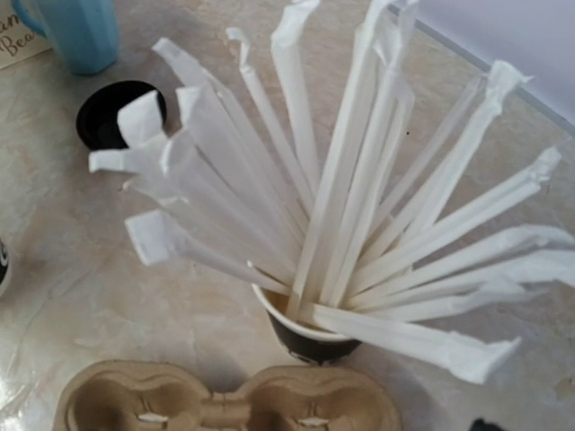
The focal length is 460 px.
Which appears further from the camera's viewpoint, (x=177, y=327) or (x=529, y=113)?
(x=529, y=113)

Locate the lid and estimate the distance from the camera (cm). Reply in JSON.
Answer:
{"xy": [101, 121], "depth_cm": 44.0}

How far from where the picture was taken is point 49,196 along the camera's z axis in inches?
15.75

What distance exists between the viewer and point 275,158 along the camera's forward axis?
422mm

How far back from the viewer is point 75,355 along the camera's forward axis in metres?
0.319

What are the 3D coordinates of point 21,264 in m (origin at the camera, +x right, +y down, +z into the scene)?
(-0.225, 0.042, 0.361)

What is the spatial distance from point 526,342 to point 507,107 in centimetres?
26.2

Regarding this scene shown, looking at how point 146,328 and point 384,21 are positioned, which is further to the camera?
point 146,328

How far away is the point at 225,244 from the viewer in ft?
0.648

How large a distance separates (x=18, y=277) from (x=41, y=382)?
0.097 m

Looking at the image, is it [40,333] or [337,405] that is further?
[40,333]

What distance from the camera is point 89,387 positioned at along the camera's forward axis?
0.269 m

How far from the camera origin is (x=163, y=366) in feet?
0.899

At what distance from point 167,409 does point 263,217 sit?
166 mm

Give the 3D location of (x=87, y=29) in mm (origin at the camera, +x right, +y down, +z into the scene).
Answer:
(-204, -195, 437)

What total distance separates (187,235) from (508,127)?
1.355 feet

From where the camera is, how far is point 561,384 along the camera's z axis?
0.301m

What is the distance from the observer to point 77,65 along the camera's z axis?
47.5cm
